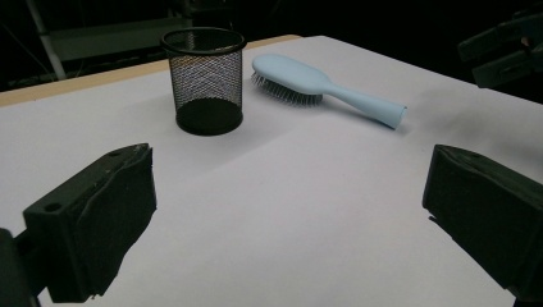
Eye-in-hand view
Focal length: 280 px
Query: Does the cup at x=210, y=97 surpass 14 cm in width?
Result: No.
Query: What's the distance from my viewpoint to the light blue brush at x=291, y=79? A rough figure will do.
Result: 37 cm.
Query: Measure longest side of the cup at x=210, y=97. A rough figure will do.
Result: 13 cm.
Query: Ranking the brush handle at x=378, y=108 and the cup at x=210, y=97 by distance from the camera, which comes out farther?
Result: The brush handle.
